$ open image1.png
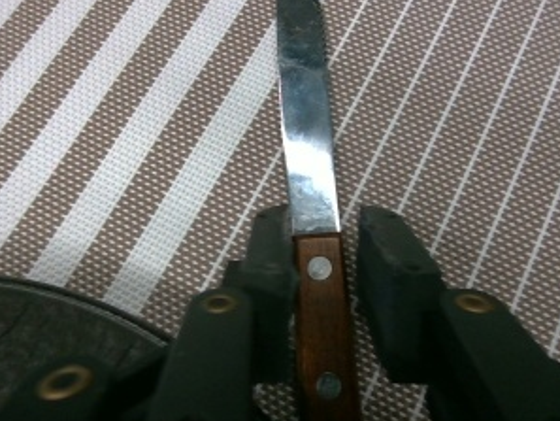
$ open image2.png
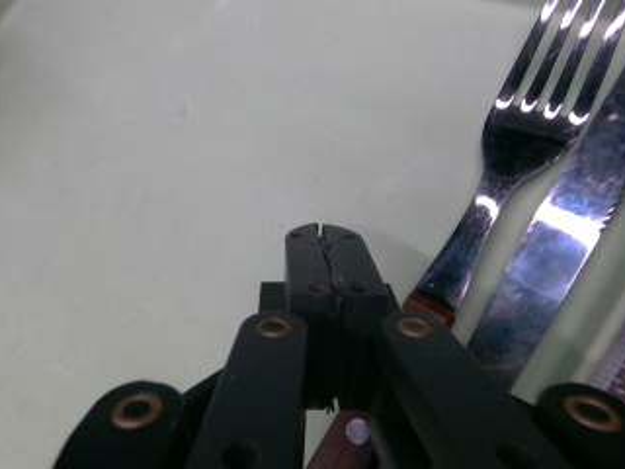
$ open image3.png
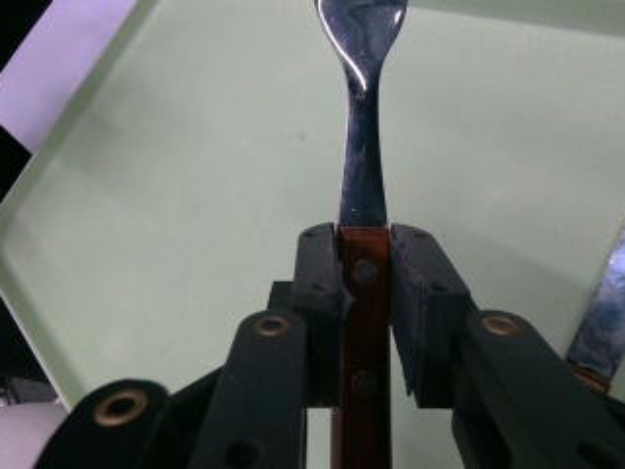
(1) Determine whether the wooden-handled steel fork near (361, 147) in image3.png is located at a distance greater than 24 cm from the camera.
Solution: no
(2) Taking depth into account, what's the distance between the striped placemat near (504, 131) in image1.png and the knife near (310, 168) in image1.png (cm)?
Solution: 6.4
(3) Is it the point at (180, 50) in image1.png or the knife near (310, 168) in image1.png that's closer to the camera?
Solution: knife near (310, 168) in image1.png
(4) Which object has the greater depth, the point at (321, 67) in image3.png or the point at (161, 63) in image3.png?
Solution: point at (161, 63) in image3.png
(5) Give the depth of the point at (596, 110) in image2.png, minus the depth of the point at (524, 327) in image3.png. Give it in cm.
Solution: 5.5
